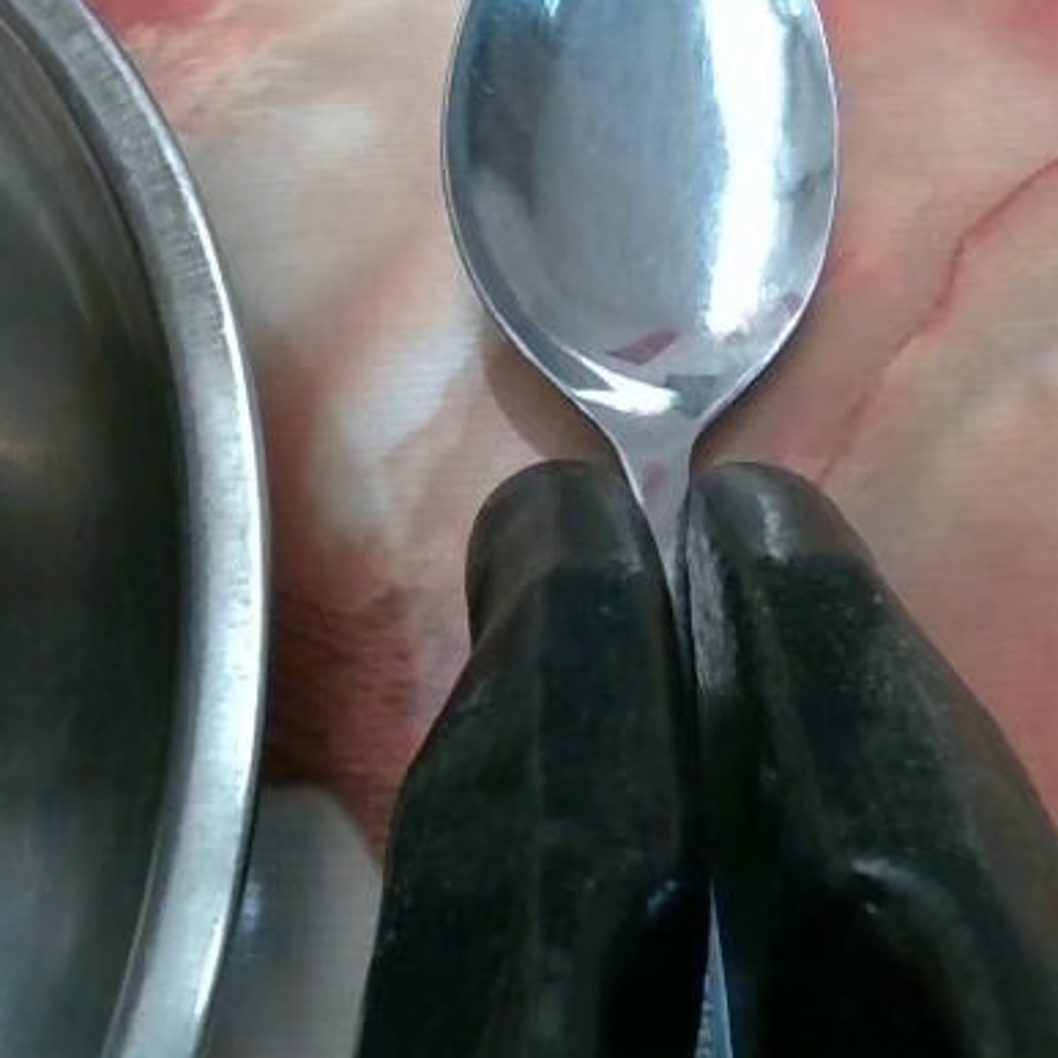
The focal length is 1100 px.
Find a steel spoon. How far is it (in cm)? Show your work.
Pixel: (641, 129)
Opposite edges: (452, 225), (829, 225)
Span in the image = 829 - 452 = 377 px
True span ~ 4.2 cm
Depth = focal length * true span / span in the image = 1100 * 4.2 / 377 = 12.3 cm
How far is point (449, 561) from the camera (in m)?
0.106
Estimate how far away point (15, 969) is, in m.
0.085
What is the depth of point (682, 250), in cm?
11.7
